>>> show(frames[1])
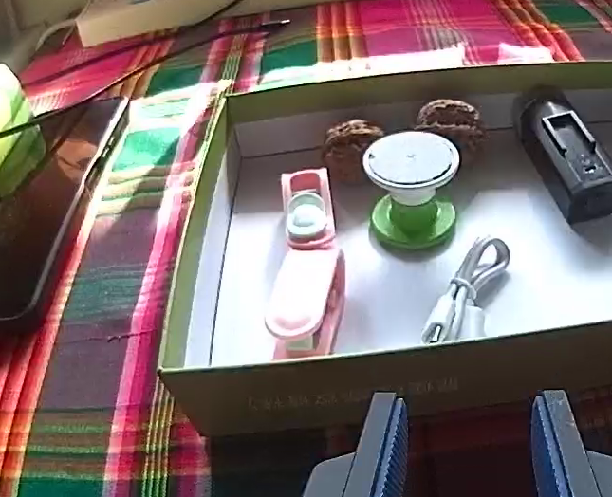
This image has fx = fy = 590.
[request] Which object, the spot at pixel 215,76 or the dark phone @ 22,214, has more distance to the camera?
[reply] the spot at pixel 215,76
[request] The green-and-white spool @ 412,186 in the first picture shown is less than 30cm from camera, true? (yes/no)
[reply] yes
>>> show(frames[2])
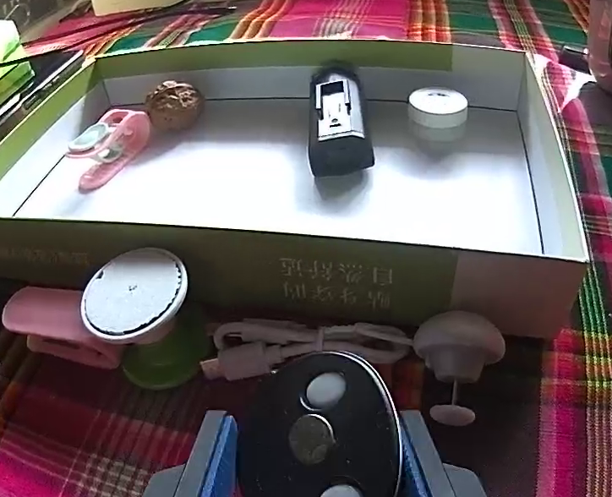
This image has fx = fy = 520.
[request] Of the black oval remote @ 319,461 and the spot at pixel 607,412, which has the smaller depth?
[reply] the black oval remote @ 319,461
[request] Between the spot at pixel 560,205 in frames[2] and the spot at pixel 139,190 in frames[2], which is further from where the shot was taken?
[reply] the spot at pixel 139,190 in frames[2]
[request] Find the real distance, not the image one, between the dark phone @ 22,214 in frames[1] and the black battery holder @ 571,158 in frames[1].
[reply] around 25.4cm
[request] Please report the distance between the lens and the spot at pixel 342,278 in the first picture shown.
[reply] around 19.5cm
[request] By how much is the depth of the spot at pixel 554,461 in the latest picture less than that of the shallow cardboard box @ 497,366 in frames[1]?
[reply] 2.4cm
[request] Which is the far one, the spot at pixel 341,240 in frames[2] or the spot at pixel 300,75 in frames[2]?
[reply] the spot at pixel 300,75 in frames[2]
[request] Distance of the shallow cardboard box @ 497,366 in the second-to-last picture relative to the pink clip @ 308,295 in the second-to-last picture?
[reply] around 6.0cm
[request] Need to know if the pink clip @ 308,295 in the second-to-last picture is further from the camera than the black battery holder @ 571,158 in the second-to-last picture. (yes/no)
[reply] no
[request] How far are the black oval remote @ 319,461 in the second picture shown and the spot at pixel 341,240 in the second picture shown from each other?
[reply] around 6.0cm
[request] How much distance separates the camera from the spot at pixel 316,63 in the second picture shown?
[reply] around 25.3cm
